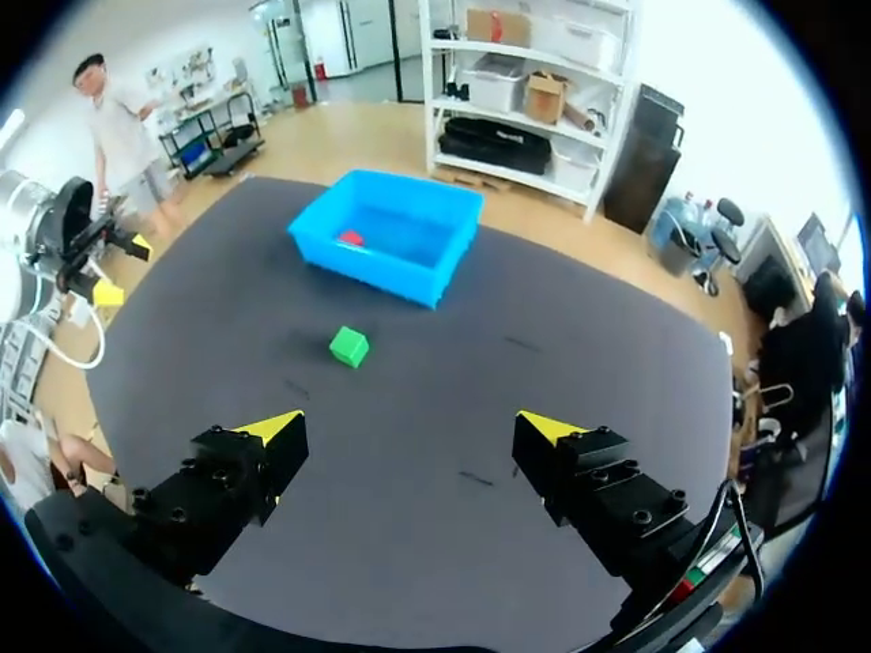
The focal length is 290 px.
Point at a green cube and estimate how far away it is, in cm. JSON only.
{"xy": [349, 346], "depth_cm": 30.5}
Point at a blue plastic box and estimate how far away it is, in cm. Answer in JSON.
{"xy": [415, 225], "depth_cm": 44.2}
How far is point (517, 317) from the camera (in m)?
0.348
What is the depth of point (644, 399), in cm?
27.5
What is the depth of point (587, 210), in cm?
148.4
